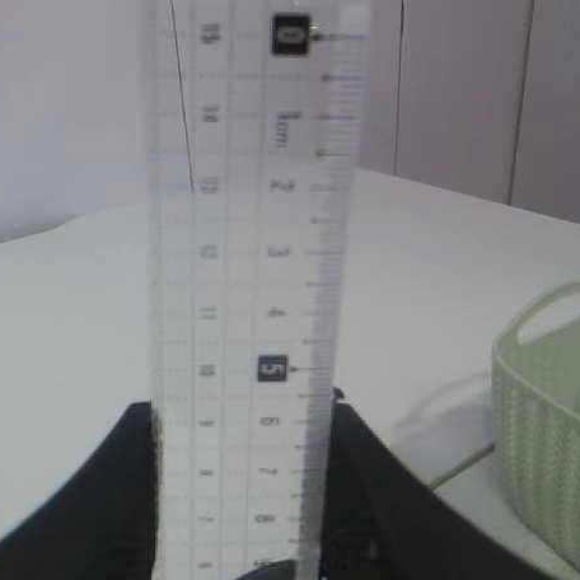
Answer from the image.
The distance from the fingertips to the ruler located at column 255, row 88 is 6.7 cm.
